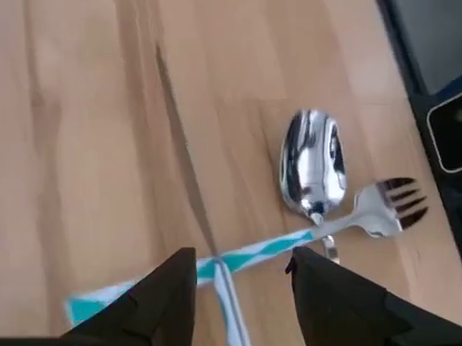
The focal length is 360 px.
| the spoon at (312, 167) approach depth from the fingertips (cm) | 8.4 |
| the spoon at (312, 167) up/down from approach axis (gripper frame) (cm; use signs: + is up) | +1.0 |
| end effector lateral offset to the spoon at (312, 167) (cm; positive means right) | +4.3 |
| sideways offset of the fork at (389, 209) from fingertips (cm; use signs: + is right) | +8.6 |
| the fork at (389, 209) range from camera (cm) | 19.1 |
